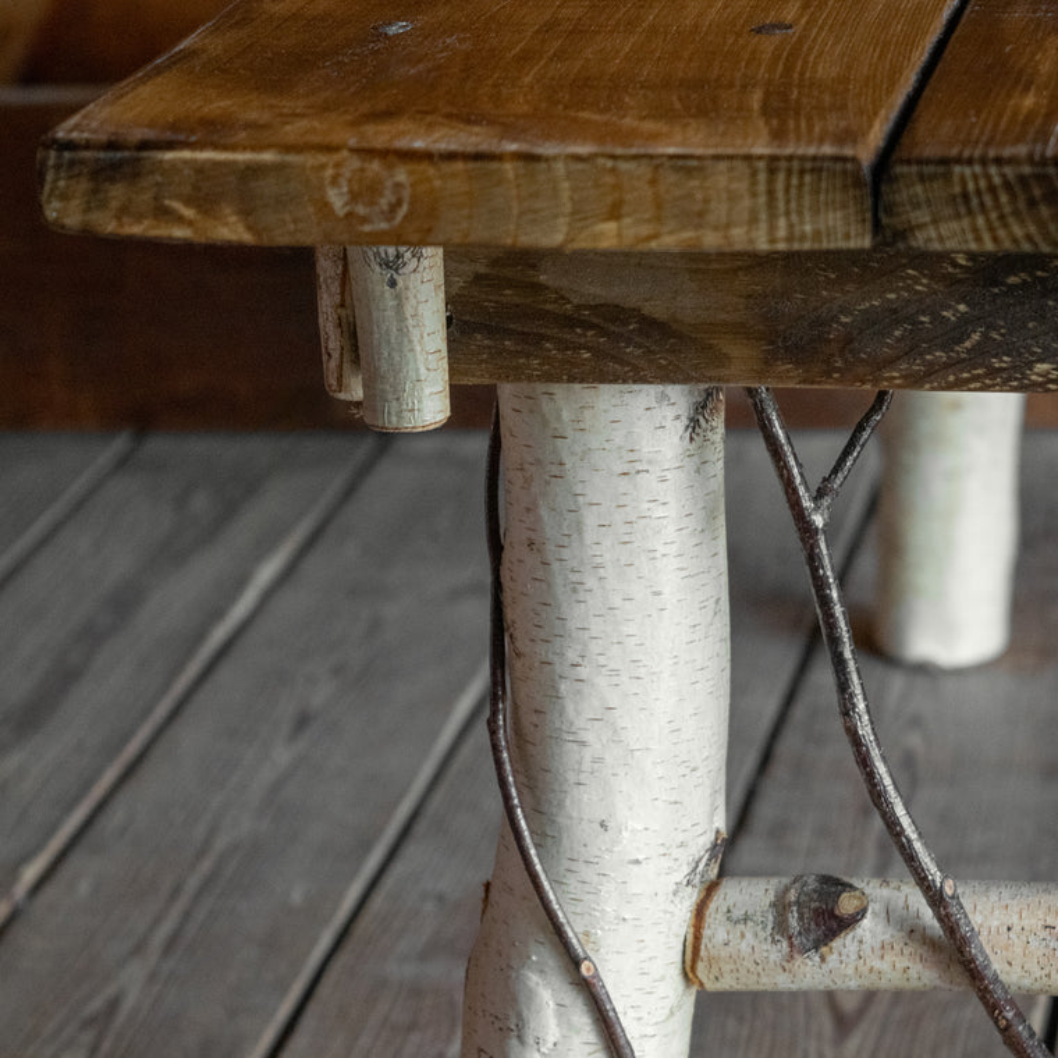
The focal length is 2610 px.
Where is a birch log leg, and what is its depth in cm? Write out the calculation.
Location: (607, 709)
Edges: (585, 1054), (629, 391)
Span in pixels = sqrt((629 - 585)**2 + (1054 - 391)**2) = 664 px
Real span ~ 29.6 cm
Depth = focal length * real span / span in pixels = 2610 * 29.6 / 664 = 116.3 cm
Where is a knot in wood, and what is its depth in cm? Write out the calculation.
Location: (817, 912)
Edges: (776, 933), (862, 890)
Span in pixels = sqrt((862 - 776)**2 + (933 - 890)**2) = 96 px
Real span ~ 4.4 cm
Depth = focal length * real span / span in pixels = 2610 * 4.4 / 96 = 119.6 cm
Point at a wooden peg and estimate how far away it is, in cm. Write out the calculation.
Location: (401, 336)
Edges: (393, 247), (409, 430)
Span in pixels = sqrt((409 - 393)**2 + (430 - 247)**2) = 184 px
Real span ~ 7.2 cm
Depth = focal length * real span / span in pixels = 2610 * 7.2 / 184 = 102.1 cm
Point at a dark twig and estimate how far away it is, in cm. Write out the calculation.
Location: (851, 454)
Edges: (819, 512), (888, 390)
Span in pixels = sqrt((888 - 819)**2 + (512 - 390)**2) = 140 px
Real span ~ 6.2 cm
Depth = focal length * real span / span in pixels = 2610 * 6.2 / 140 = 115.6 cm
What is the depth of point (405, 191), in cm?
93.0
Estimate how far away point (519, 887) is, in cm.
119.6
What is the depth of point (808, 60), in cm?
98.9
